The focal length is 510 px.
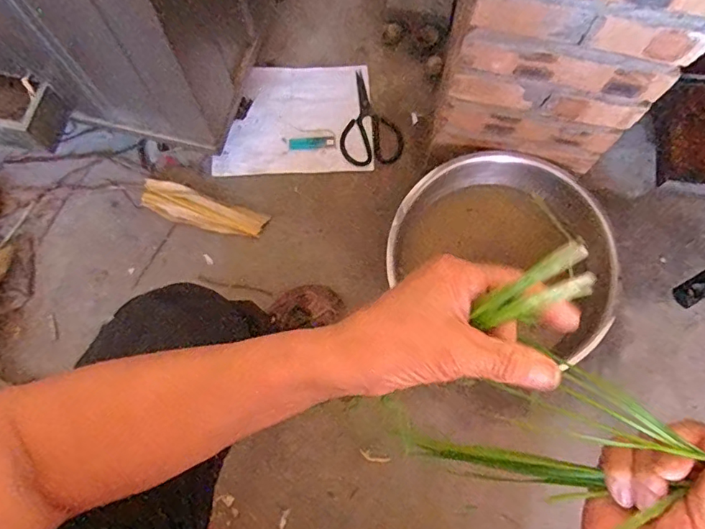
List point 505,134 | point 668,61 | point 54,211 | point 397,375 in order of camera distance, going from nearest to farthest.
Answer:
point 397,375 < point 668,61 < point 505,134 < point 54,211

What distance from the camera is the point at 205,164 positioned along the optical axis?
835mm

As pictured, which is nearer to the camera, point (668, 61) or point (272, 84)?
point (668, 61)

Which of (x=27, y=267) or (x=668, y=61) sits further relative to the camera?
(x=27, y=267)

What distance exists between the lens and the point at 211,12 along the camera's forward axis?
0.68m

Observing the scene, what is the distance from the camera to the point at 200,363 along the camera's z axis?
0.954 feet

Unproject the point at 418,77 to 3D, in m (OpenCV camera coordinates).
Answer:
(0.113, -0.321, 0.886)

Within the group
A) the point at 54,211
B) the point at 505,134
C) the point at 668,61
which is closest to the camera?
the point at 668,61

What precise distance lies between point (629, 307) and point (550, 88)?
0.39 metres

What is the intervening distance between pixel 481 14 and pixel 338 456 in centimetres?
59.7

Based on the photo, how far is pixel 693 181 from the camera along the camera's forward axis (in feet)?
2.52

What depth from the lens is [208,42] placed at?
679 millimetres

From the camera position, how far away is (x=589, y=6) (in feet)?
1.64

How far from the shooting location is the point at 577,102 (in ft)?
2.07

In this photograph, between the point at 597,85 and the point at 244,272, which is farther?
the point at 244,272

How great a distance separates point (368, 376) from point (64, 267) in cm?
70.1

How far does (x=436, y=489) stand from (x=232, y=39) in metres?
0.71

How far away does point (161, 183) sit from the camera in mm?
792

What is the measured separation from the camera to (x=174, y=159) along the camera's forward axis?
2.691ft

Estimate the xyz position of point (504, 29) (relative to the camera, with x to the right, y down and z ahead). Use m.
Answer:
(0.161, -0.250, 0.550)

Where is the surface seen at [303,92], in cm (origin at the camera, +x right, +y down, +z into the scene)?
(-8.4, -29.2, 87.4)

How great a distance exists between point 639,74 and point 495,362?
46.3 centimetres

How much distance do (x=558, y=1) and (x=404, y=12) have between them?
0.45 meters
